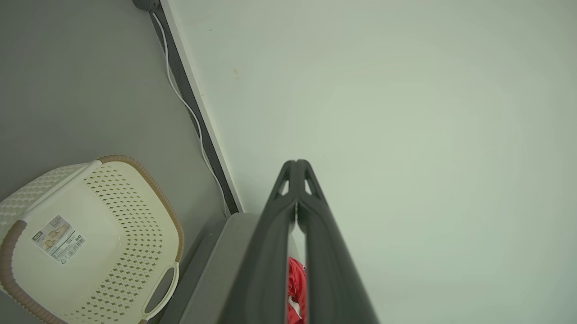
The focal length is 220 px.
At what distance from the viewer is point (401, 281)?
1084 mm

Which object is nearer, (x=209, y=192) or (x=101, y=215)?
(x=101, y=215)

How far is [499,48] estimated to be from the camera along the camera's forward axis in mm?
453

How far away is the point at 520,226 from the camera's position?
72.8 cm

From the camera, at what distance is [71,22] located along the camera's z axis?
366 millimetres

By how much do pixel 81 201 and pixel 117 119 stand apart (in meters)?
0.177

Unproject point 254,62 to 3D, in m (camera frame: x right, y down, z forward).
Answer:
(-0.086, -0.243, 0.569)

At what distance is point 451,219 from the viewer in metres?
0.774

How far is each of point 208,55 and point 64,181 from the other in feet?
1.486

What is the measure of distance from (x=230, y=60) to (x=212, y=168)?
390 millimetres

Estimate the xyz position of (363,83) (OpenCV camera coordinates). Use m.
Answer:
(0.192, -0.183, 0.558)

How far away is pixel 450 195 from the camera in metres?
0.719

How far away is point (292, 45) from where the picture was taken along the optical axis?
0.530 m

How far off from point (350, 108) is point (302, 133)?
0.161 meters

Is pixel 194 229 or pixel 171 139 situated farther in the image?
pixel 194 229

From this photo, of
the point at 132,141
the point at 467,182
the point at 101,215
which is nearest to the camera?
the point at 101,215

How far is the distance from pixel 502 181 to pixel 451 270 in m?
0.507

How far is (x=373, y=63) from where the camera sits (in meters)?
0.524

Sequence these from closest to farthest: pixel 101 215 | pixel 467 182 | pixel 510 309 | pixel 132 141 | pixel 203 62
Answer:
pixel 101 215
pixel 132 141
pixel 203 62
pixel 467 182
pixel 510 309

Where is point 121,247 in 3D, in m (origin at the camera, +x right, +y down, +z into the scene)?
(-0.346, 0.193, 0.448)

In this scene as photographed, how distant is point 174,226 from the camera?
447mm

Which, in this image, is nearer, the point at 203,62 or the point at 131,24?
the point at 131,24

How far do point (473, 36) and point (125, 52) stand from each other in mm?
757
